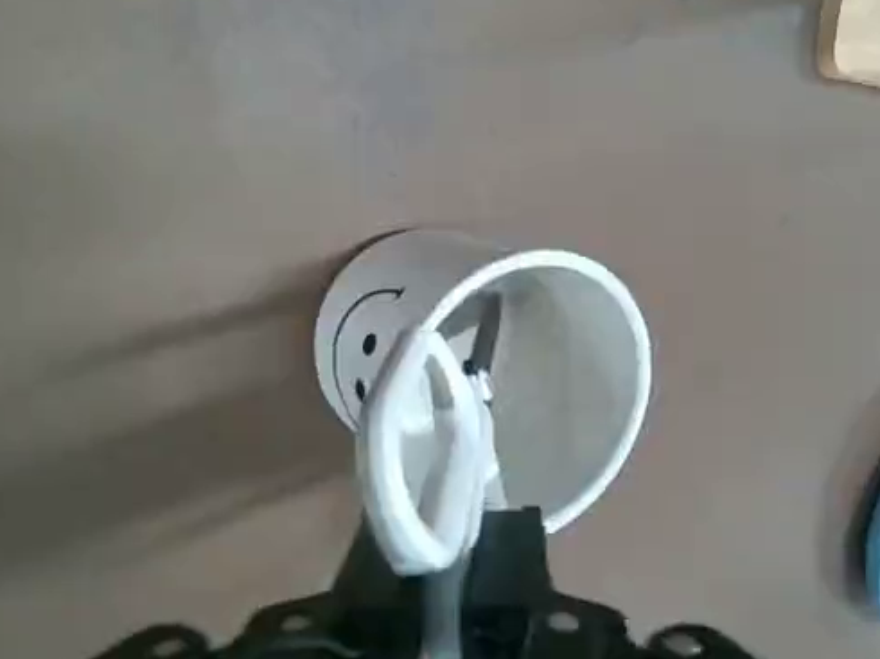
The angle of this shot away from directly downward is 30°.
